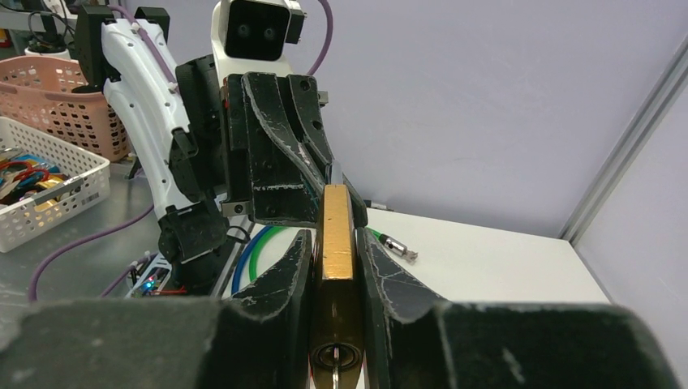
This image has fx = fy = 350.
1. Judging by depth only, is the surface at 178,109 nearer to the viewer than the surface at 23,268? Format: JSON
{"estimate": true}
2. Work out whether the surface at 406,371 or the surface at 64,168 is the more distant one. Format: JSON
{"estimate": "surface at 64,168"}
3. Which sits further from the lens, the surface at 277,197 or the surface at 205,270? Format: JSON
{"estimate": "surface at 205,270"}
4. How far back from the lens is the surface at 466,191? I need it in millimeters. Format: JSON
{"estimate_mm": 801}
